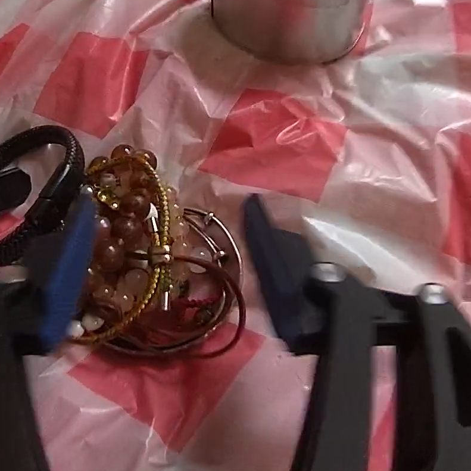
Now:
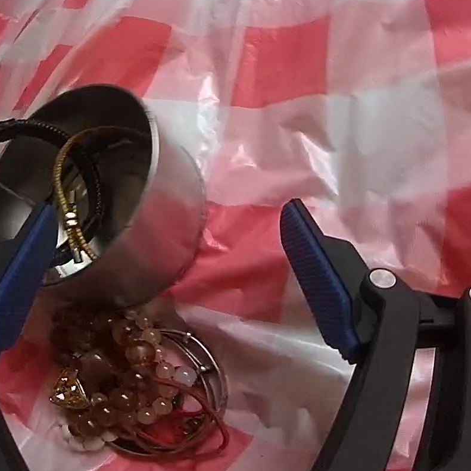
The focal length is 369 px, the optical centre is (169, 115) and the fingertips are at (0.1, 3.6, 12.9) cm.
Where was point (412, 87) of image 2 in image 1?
[434, 63]
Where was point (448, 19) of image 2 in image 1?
[468, 26]
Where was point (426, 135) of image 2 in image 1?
[443, 97]
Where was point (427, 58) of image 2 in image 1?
[449, 45]
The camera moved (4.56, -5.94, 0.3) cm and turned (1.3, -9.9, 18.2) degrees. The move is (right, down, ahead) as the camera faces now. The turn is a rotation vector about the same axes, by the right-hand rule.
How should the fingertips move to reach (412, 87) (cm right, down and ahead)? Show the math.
In image 1: (434, 63)
Lens distortion: too large to triangulate
Depth ~ 13.0 cm
Right of the camera ~ 10.3 cm
Down from the camera ~ -1.2 cm
Offset = (right, down, depth) - fingertips = (10.3, -1.2, 13.0) - (0.1, 3.6, 12.9) = (10.2, -4.8, 0.1) cm
Between the fingers? no
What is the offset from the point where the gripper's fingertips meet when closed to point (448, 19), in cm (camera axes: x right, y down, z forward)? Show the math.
In image 1: (468, 26)
Lens distortion: too large to triangulate
Depth ~ 12.9 cm
Right of the camera ~ 12.8 cm
Down from the camera ~ -4.4 cm
Offset = (right, down, depth) - fingertips = (12.8, -4.4, 12.9) - (0.1, 3.6, 12.9) = (12.7, -8.0, 0.0) cm
Between the fingers? no
